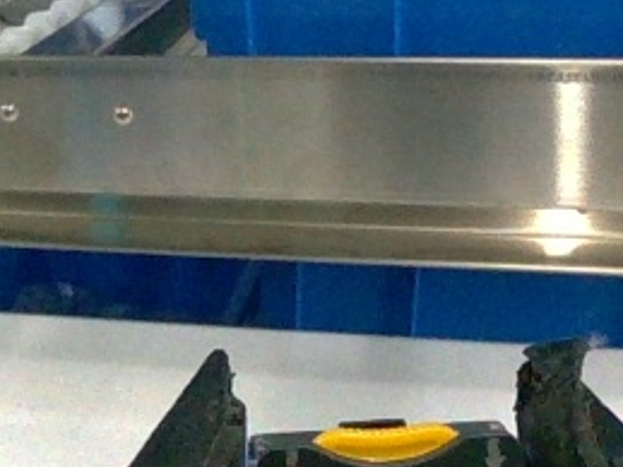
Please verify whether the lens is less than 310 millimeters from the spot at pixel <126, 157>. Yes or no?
No.

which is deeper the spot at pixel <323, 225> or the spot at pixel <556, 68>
The spot at pixel <323, 225>.

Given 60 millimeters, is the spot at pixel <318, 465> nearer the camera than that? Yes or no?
No.

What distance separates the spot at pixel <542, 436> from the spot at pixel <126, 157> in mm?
371 millimeters.

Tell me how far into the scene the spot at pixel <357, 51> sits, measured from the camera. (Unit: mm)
422 millimeters.

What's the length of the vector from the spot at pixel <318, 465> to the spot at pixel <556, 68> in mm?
319 millimeters.

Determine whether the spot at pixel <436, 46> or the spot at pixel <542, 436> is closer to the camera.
The spot at pixel <542, 436>.

